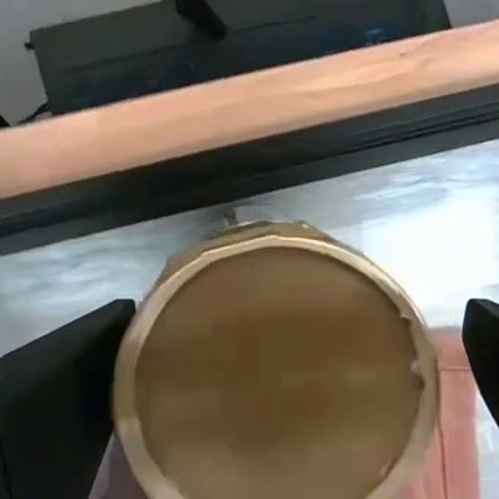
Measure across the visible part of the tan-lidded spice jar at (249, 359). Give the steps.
Actual span ≈ 5.6 cm
Edges: (117, 359), (435, 359)
Span in pixels = 435 - 117 = 318 px
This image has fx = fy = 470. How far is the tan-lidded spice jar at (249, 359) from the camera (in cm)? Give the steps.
Distance = focal length × actual span / span in pixels = 470 × 5.6 / 318 = 8.3 cm
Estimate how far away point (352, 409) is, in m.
0.084
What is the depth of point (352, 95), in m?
0.176
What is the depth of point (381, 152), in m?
0.174
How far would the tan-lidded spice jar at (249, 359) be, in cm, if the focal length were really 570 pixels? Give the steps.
Distance = focal length × actual span / span in pixels = 570 × 5.6 / 318 = 10.0 cm
